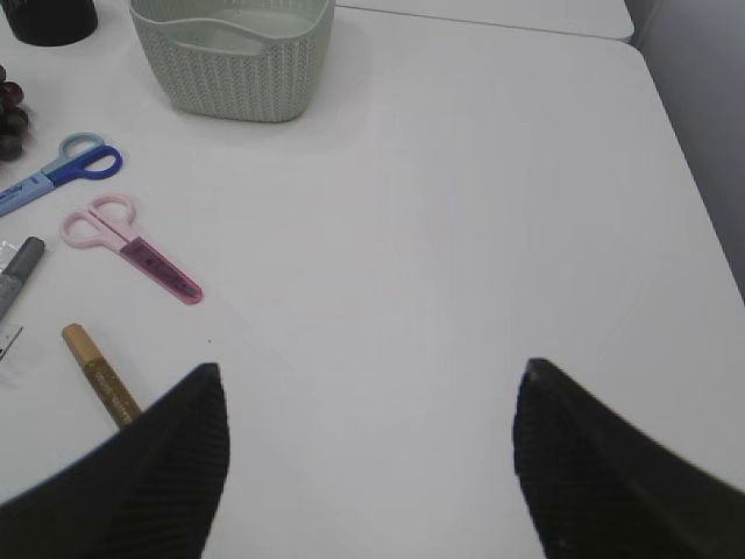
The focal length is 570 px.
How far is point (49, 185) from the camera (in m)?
0.433
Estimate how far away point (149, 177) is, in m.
0.456
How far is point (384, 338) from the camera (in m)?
0.386
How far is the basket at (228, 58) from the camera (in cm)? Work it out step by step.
True span ≈ 13.8 cm
Edges: (149, 61), (323, 61)
Span in the image = 323 - 149 = 174 px
Depth = focal length × true span / span in the image = 570 × 13.8 / 174 = 45.2 cm
